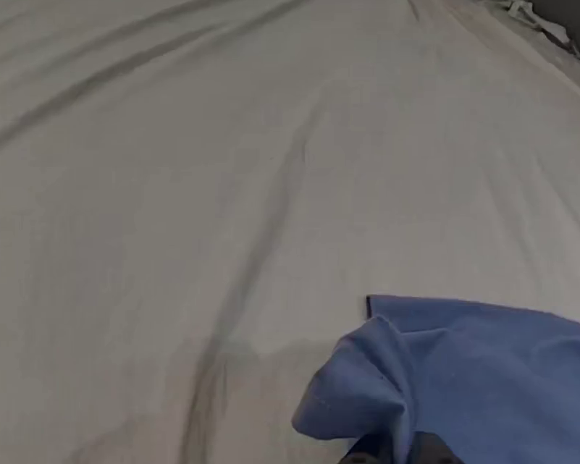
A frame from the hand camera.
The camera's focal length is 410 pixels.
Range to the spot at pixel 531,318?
23.9 centimetres
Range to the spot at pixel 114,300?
25.6 centimetres
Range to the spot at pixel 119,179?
32.3 centimetres
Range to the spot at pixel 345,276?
28.6 centimetres
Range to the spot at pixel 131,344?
23.9 centimetres
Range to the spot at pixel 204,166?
34.3 centimetres
